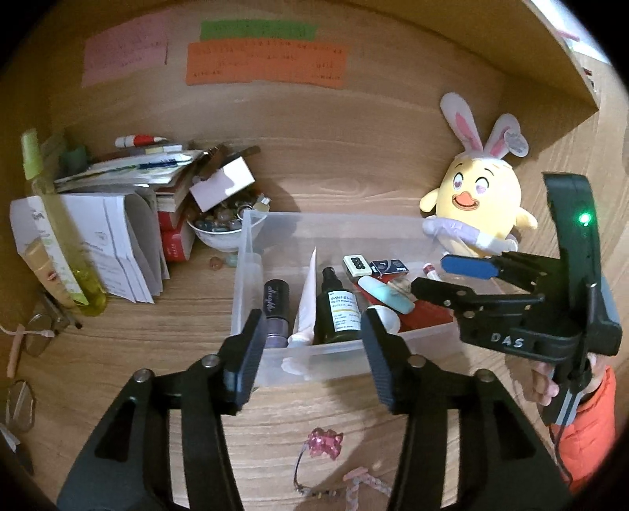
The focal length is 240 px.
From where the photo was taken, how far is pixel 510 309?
109 mm

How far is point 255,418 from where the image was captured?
0.159 meters

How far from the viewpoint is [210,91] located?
9.35 inches

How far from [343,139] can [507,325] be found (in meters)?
0.313

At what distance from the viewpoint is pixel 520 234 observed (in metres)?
0.315

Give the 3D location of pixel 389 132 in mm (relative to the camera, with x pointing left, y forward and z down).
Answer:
(-116, 327, -189)

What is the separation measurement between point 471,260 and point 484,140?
0.945 feet

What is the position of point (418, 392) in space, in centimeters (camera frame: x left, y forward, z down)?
(-3.2, 6.1, 4.3)

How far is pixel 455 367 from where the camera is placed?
0.208 meters

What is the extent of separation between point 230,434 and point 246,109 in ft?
1.170

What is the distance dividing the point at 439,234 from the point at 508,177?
15.3 centimetres

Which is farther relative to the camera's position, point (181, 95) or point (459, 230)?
point (459, 230)

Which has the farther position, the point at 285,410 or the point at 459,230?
the point at 459,230

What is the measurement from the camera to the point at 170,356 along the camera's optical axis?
18.5 centimetres

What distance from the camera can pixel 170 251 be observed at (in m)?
0.251

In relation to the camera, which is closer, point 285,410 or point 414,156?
point 285,410

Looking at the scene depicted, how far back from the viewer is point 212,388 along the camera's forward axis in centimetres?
6.4

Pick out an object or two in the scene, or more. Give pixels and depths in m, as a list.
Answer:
- worktop (299, 405): 0.173 m
- pink trinket (323, 443): 0.146 m
